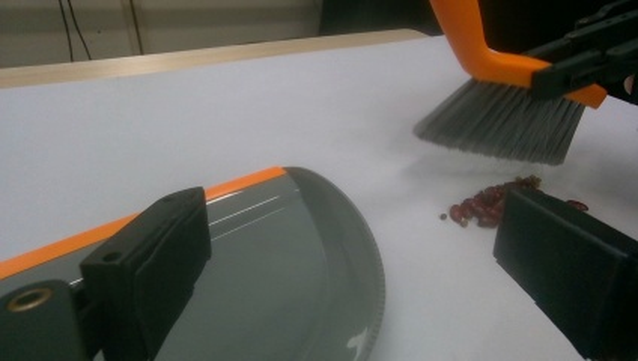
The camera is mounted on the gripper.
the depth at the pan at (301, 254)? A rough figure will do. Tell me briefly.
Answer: The range from the camera to the pan at (301, 254) is 194 mm.
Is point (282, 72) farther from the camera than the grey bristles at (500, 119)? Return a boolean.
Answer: True
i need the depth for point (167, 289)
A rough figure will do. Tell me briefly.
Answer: Along the camera's viewing axis, point (167, 289) is 68 mm out.
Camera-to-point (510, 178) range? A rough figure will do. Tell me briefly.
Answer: In camera coordinates, point (510, 178) has a depth of 289 mm.
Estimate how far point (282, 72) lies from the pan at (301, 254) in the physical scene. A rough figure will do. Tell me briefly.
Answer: Straight-line distance, the pan at (301, 254) to point (282, 72): 263 mm.
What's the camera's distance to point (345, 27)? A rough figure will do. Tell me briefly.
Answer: Point (345, 27) appears at a camera distance of 1520 mm.
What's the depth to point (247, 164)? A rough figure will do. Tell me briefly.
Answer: Seen from the camera, point (247, 164) lies at a depth of 251 mm.
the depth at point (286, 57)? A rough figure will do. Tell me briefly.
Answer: In this image, the depth of point (286, 57) is roughly 427 mm.
